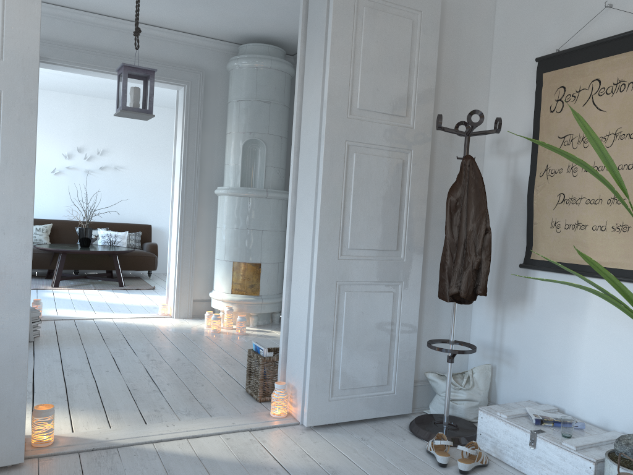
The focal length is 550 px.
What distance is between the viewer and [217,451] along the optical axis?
8.18 feet

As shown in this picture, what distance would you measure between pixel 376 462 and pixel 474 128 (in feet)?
5.42

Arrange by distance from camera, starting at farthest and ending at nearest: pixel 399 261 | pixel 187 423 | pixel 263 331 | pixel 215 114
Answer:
pixel 215 114 → pixel 263 331 → pixel 399 261 → pixel 187 423

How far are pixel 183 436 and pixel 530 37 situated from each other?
278 centimetres

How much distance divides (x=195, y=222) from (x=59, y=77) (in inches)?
146

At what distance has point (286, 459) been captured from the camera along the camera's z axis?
96.5 inches

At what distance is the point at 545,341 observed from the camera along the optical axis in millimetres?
2880

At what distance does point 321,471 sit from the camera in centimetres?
236

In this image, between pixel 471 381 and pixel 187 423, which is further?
pixel 471 381

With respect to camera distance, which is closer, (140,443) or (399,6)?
(140,443)

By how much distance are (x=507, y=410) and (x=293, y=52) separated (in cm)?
436

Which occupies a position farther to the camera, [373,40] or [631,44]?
[373,40]

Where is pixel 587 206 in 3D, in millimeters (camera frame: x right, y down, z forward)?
(1312, -197, 2654)

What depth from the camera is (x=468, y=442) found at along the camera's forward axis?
2730 millimetres

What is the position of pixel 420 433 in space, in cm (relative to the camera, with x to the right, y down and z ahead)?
(53, 95, 280)

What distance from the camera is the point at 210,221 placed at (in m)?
5.67

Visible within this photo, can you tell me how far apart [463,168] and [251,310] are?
3031mm

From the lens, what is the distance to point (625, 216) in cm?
248

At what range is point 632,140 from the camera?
97.0 inches

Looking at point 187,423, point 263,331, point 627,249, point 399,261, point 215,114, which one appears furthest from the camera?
point 215,114

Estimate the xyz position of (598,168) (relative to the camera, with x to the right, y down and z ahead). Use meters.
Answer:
(1.34, -0.38, 2.61)

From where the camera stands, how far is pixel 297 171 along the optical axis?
306 centimetres

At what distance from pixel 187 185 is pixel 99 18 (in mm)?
1689
